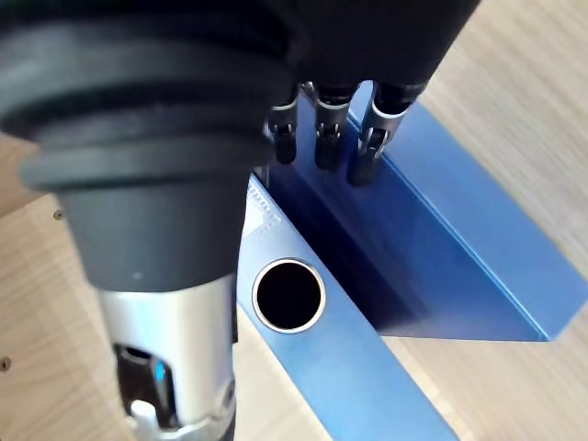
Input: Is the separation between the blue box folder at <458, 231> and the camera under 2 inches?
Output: no
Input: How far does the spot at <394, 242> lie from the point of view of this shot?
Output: 6.1 inches
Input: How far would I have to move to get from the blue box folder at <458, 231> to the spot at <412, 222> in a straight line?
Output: 0.8 inches
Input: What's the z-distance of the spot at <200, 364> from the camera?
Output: 2.5 inches
